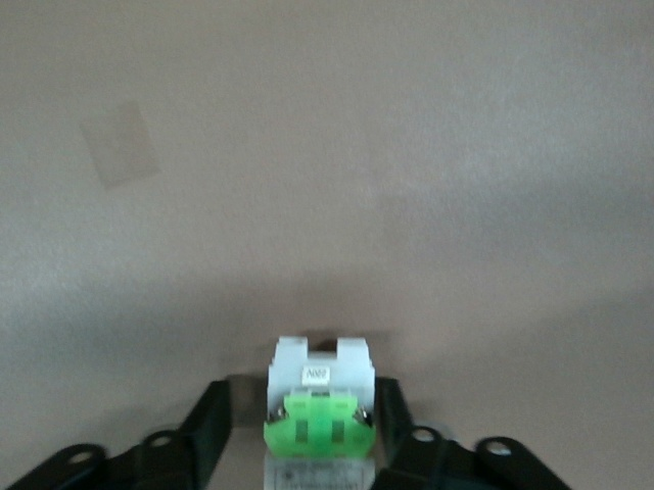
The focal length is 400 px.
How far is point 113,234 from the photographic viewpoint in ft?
0.498

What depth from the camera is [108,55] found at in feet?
0.492

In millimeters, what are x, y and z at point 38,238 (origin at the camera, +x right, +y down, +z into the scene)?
(-112, -4, 151)

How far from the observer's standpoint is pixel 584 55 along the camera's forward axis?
6.12 inches

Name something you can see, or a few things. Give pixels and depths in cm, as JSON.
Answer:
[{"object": "terminal block", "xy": [320, 370], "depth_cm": 13.8}]

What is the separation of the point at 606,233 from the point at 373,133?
102 millimetres

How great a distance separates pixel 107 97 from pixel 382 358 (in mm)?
147

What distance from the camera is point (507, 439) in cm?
10.7

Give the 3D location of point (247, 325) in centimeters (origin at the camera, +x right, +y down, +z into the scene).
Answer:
(-3.2, 3.0, 15.4)

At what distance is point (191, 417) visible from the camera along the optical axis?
0.129 m

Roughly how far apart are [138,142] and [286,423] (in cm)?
11.7

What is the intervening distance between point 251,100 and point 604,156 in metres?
0.141

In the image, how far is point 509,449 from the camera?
10.2cm

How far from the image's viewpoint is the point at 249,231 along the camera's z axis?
15.3 cm

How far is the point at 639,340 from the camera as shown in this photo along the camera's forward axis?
0.521 ft
